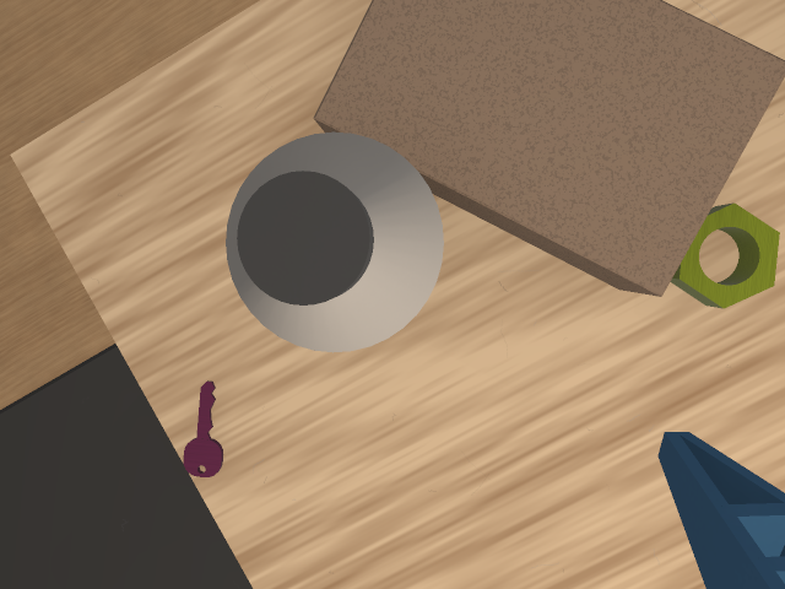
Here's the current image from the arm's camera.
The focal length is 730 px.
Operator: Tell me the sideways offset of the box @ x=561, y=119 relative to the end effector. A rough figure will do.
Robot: Right by 8 cm
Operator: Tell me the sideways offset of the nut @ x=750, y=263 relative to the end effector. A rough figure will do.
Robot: Right by 18 cm
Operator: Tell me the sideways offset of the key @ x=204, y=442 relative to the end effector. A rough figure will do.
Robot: Left by 7 cm
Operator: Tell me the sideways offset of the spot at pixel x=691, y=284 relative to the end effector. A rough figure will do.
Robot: Right by 15 cm
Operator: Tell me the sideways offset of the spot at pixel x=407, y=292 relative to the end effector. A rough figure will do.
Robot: Right by 2 cm
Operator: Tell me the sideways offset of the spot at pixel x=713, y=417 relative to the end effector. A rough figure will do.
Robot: Right by 17 cm
